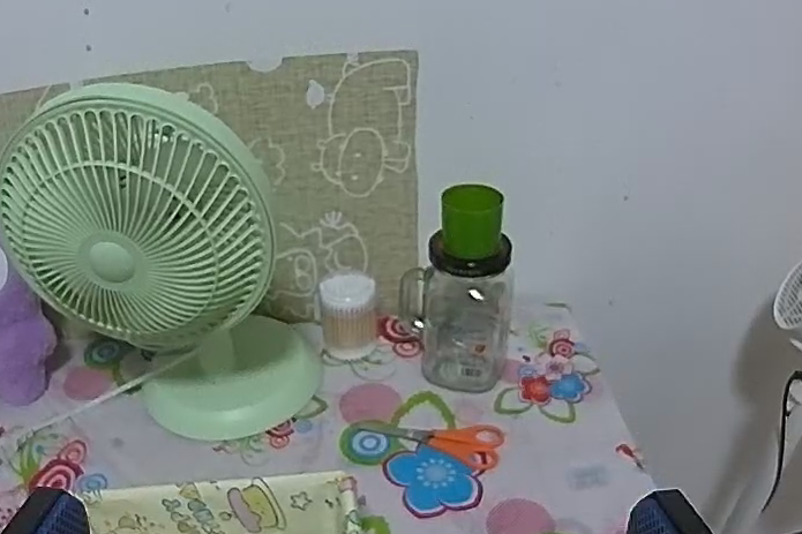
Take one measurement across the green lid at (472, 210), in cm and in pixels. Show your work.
Physical size ≈ 6.4 cm
Opposite edges: (472, 183), (472, 260)
Size in the image = 260 − 183 = 77 px
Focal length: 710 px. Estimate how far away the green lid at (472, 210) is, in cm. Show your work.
Depth = focal length × physical size ÷ size in the image = 710 × 6.4 ÷ 77 = 59.0 cm
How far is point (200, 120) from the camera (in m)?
0.434
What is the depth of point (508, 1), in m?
0.602
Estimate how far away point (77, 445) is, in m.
0.613
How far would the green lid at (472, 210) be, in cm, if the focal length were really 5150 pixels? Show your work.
Depth = focal length × physical size ÷ size in the image = 5150 × 6.4 ÷ 77 = 428.1 cm
